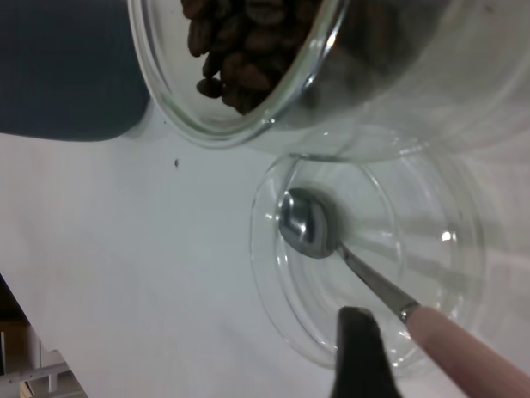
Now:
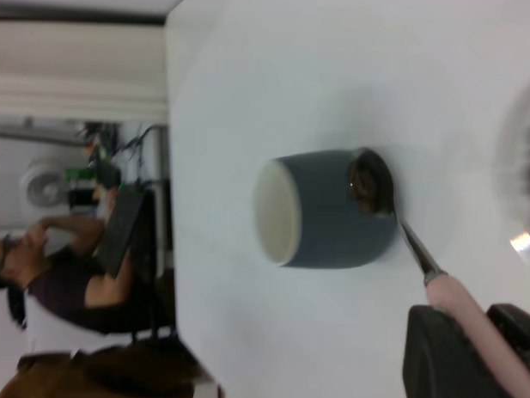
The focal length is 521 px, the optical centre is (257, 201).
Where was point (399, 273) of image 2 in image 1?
[152, 151]
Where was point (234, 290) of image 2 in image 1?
[24, 187]
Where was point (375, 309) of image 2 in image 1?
[132, 196]
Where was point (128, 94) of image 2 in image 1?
out of view
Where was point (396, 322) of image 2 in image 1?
[148, 209]
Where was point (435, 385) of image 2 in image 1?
on the gripper
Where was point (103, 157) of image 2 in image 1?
out of view
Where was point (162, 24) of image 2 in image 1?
out of view
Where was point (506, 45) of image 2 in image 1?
out of view
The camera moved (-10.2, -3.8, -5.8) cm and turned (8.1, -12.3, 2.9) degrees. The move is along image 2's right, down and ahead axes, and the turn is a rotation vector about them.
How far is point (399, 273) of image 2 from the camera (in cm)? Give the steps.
Match in image 1: (152, 151)
Lens distortion: small
Corrected for the turn = (152, 151) rotated by (-8.1, 12.3, -2.9) degrees = (265, 228)
Parallax in x = 265 − 399 = -134 px
Pixels from centre = 265 − 257 = 8 px
Depth = (focal length × move right − pixels from centre × move ahead) ÷ parallax = (521 × (-10.2) − 8 × (-5.8)) ÷ (-134) = (-5314.2 − (-46.4)) ÷ (-134) = -5267.8 ÷ (-134) = 39.3 cm
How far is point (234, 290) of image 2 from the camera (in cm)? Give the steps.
Match in image 1: (24, 187)
Lens distortion: small
Corrected for the turn = (24, 187) rotated by (-8.1, 12.3, -2.9) degrees = (149, 268)
Parallax in x = 149 − 234 = -85 px
Pixels from centre = 149 − 257 = -108 px
Depth = (focal length × move right − pixels from centre × move ahead) ÷ parallax = (521 × (-10.2) − (-108) × (-5.8)) ÷ (-85) = (-5314.2 − 626.4) ÷ (-85) = -5940.6 ÷ (-85) = 69.9 cm
